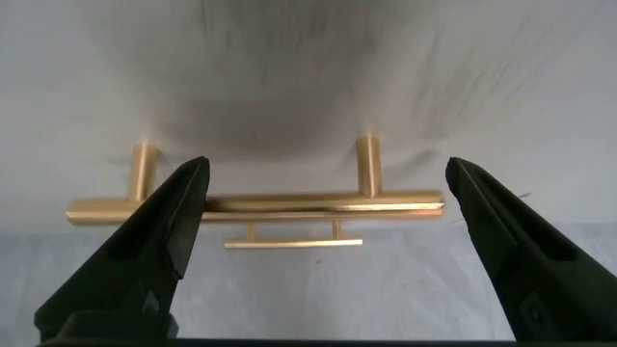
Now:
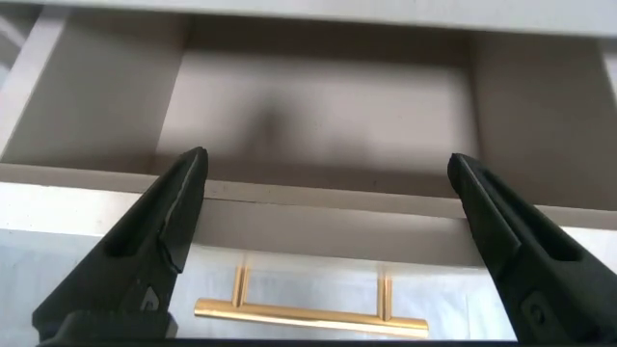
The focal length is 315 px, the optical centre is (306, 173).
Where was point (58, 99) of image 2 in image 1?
out of view
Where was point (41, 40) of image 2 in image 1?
out of view
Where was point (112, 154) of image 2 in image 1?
out of view
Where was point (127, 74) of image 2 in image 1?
out of view
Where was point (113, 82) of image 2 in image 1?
out of view
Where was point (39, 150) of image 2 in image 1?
out of view
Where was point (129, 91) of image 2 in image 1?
out of view
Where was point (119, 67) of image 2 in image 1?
out of view
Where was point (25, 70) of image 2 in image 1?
out of view
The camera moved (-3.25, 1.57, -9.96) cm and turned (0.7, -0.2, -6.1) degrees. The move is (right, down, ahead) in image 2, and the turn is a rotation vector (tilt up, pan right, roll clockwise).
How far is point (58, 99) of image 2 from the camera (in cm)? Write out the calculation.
In image 1: out of view, so can't triangulate
Depth by eye ≈ 19.1 cm
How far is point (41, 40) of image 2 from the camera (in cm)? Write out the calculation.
In image 1: out of view, so can't triangulate
Depth by eye ≈ 18.7 cm
